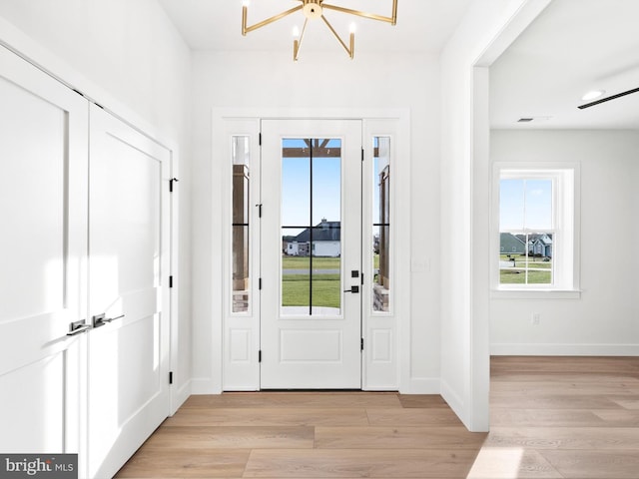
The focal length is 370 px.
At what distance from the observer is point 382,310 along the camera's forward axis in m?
3.20

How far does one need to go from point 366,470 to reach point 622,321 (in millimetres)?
4064

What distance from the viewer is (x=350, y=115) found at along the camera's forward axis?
10.4 feet

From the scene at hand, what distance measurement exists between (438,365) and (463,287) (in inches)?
34.6

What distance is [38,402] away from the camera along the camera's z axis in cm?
147

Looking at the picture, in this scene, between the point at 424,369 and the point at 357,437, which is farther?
the point at 424,369

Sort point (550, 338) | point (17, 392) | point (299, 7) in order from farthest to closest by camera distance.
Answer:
point (550, 338), point (299, 7), point (17, 392)

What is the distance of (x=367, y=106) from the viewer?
10.4 feet

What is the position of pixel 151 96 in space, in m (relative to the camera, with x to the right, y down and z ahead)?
(-1.09, -0.93, 2.41)

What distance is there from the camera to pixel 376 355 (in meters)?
3.19

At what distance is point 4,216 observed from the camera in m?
1.32

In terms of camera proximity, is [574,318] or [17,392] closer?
[17,392]

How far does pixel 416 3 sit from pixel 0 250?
2.73 meters

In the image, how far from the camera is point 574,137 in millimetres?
4383

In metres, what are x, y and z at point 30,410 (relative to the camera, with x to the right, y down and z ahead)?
(-1.12, 0.66, 1.43)

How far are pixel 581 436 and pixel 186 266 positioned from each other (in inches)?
121

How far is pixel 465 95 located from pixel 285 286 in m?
2.05

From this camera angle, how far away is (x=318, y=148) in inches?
126

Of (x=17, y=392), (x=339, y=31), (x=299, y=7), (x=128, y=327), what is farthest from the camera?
(x=339, y=31)

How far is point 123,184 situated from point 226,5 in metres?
1.46

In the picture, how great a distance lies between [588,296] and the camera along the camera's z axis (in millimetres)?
4391

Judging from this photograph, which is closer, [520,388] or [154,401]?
[154,401]

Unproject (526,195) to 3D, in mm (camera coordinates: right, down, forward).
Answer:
(2587, -555, 4625)
